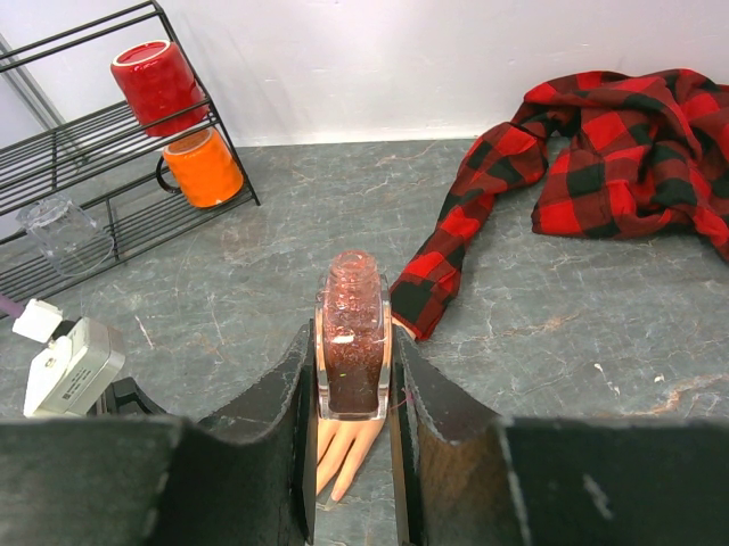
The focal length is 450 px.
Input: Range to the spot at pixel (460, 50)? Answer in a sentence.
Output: That's 61.2cm.
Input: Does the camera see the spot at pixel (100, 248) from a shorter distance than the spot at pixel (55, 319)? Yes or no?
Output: no
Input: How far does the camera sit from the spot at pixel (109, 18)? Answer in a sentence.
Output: The camera is 62.3cm from the spot at pixel (109, 18).
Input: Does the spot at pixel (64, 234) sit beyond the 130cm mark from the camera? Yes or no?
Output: no
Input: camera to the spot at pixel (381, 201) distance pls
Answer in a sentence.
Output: I'd estimate 60.6cm.
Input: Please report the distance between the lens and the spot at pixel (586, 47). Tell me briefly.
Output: Maybe 57.5cm.
